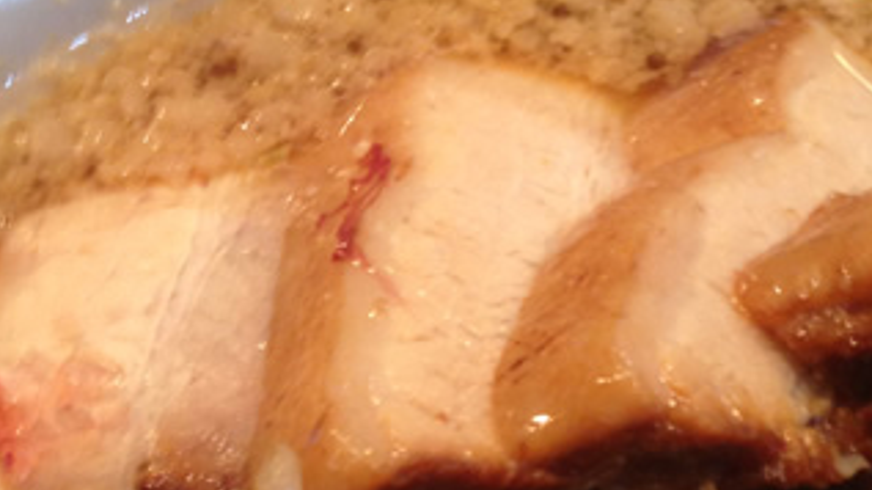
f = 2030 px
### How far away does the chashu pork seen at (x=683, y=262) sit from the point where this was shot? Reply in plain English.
I'd say 20.8 cm.

